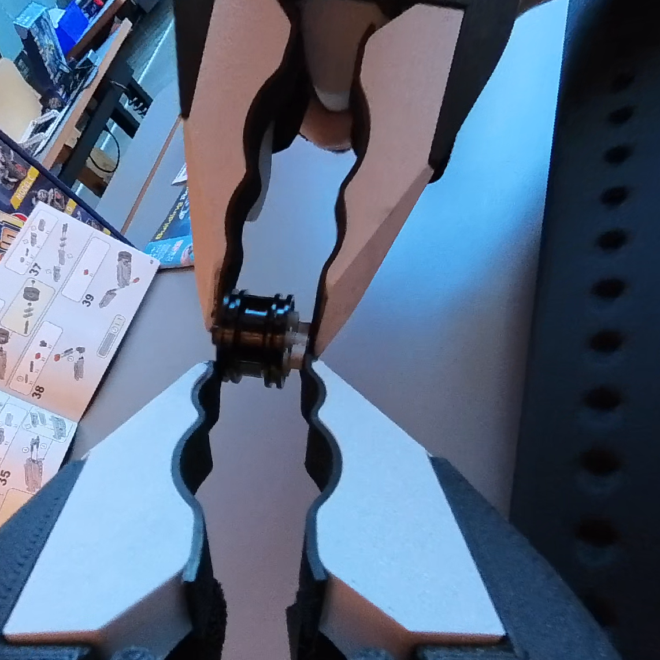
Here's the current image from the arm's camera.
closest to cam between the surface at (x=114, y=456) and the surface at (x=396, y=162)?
the surface at (x=114, y=456)
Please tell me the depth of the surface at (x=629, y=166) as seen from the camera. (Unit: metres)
0.211 metres
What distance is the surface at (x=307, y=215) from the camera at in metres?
0.368 metres
